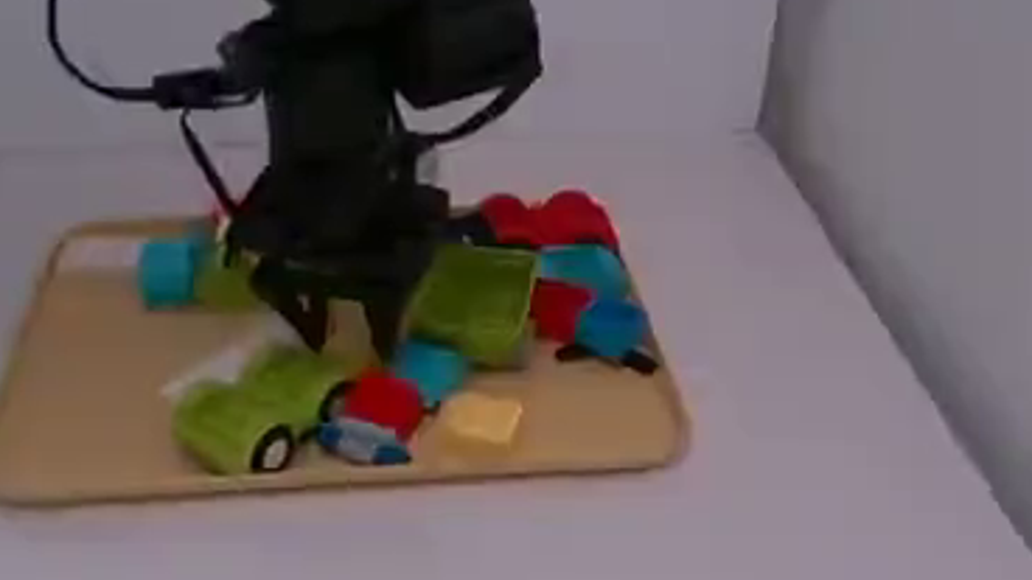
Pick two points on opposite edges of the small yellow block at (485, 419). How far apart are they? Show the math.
True size ~ 4.2 cm
Endpoints: (440, 409), (517, 426)
Apparent size = sqrt((517 - 440)**2 + (426 - 409)**2) = 79 px
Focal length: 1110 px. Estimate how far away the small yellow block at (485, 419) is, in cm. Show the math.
Distance = focal length * true size / apparent size = 1110 * 4.2 / 79 = 59.0 cm
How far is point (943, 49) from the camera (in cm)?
65.0
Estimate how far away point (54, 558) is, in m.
0.53
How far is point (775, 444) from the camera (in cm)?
60.8
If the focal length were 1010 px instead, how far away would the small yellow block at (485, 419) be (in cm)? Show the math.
Distance = focal length * true size / apparent size = 1010 * 4.2 / 79 = 53.7 cm
